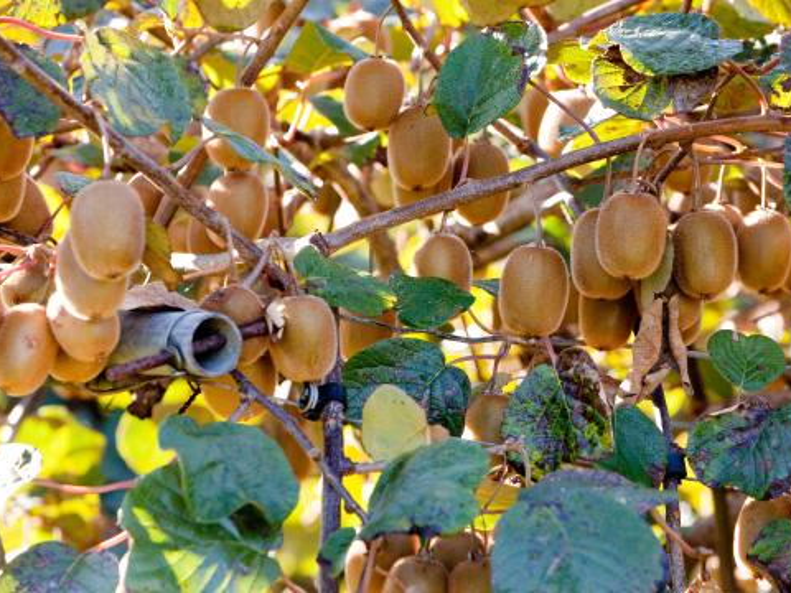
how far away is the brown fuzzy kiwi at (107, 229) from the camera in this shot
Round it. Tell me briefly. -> It's 1.4 m away.
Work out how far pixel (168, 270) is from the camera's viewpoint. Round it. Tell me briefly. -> I'd say 1.7 m.
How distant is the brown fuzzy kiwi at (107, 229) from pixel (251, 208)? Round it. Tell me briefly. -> About 0.4 m, straight-line.
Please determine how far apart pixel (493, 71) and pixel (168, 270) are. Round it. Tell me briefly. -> Straight line: 0.3 m.
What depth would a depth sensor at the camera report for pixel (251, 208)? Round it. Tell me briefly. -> Somewhere near 1.8 m.
